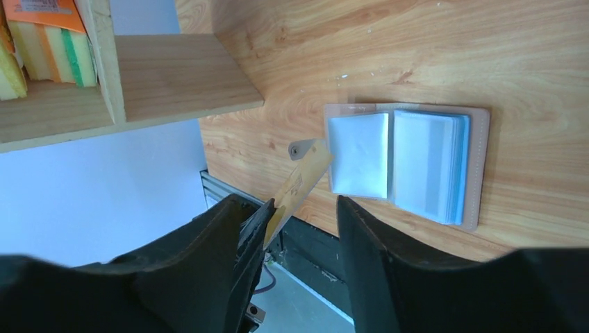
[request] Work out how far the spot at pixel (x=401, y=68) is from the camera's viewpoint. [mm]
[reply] 268 mm
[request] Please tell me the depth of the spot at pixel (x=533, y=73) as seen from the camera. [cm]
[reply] 19.3 cm
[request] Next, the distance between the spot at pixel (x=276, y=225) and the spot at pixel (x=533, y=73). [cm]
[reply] 19.3 cm
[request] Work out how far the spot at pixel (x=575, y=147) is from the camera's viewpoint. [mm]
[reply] 186 mm
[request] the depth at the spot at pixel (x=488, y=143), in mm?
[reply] 226 mm
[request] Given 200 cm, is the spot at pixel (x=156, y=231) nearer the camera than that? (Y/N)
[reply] Y
